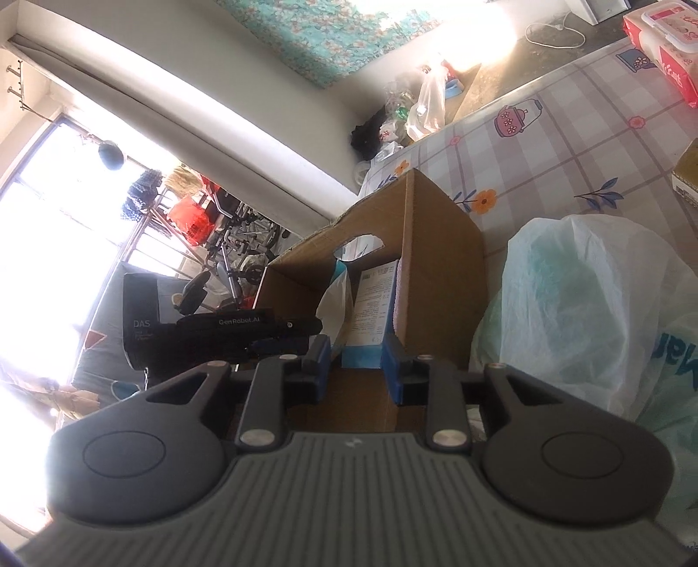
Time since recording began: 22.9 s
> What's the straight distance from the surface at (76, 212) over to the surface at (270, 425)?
288.7 cm
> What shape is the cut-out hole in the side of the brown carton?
oval
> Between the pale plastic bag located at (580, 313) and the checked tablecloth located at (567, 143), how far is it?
27.8 cm
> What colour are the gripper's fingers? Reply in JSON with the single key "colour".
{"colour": "black"}
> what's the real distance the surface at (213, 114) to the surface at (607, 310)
162.4 cm
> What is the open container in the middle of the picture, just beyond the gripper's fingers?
a cardboard box
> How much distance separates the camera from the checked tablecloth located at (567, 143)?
30.7 cm
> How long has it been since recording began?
22.9 s
